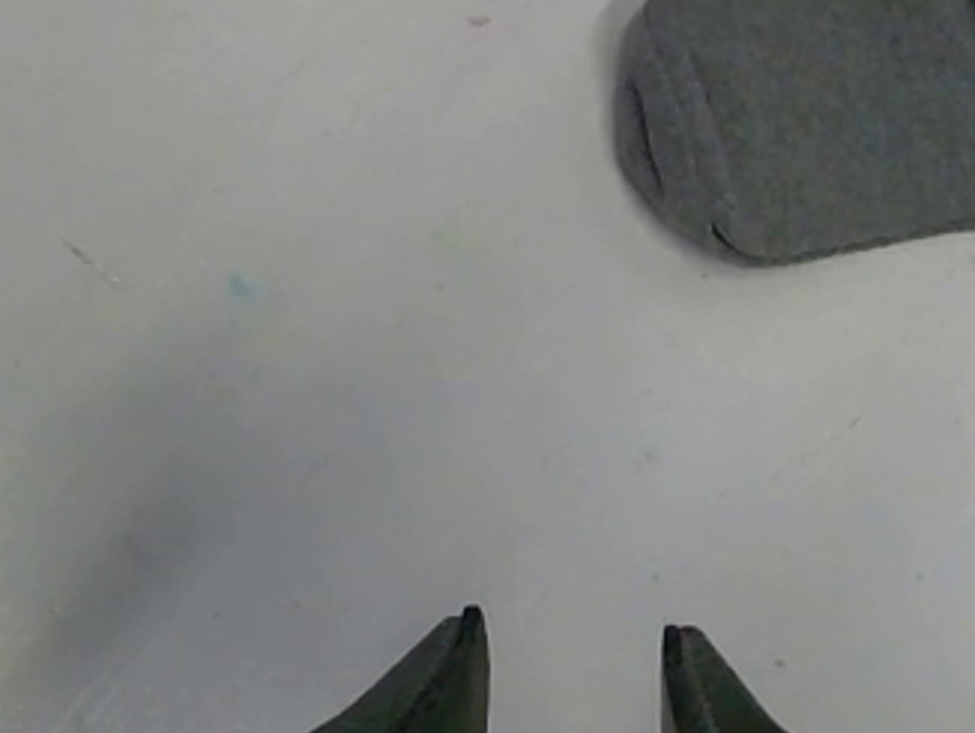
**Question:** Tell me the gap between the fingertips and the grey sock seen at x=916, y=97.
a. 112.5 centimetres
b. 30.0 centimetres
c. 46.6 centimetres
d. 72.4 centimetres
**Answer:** b

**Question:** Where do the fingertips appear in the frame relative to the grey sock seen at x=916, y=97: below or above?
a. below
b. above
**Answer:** a

